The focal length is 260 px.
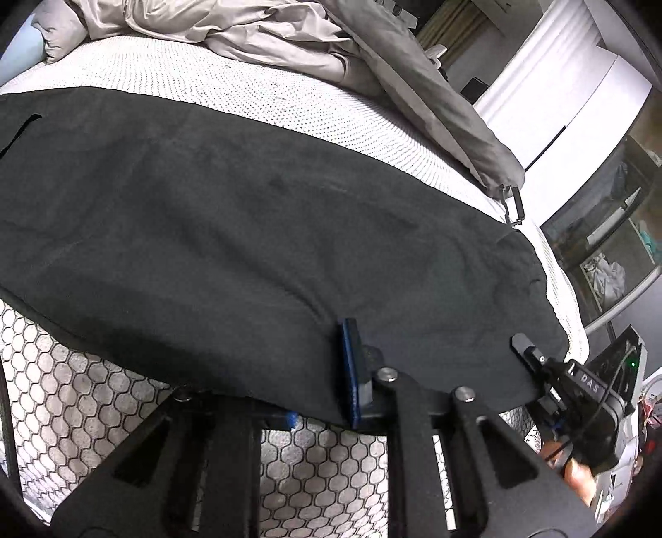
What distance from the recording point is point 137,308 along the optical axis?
3.44 inches

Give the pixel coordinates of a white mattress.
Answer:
(289, 103)

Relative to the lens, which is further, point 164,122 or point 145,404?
point 164,122

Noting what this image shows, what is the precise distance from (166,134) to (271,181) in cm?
10.0

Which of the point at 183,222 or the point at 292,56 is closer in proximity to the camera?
the point at 183,222

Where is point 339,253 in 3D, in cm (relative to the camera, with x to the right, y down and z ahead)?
(1.0, -0.6, 15.7)

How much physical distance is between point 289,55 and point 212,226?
1.682ft

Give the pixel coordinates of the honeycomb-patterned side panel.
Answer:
[83,397]

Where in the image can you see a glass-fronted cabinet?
(612, 231)

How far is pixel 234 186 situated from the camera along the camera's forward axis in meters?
0.154

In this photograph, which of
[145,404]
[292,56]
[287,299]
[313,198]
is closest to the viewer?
[145,404]

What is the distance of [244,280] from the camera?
0.393ft

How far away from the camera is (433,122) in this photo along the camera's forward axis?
47.1 centimetres

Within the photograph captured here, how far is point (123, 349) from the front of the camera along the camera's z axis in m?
0.075

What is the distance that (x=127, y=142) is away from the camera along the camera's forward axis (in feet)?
0.435

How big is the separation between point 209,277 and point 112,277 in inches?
2.01

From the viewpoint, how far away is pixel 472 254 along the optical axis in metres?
0.237

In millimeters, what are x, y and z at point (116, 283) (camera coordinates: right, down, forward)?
(-96, 9, 89)

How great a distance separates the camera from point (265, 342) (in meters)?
0.101

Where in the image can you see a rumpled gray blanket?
(257,37)

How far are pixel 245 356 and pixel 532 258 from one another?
1.497ft
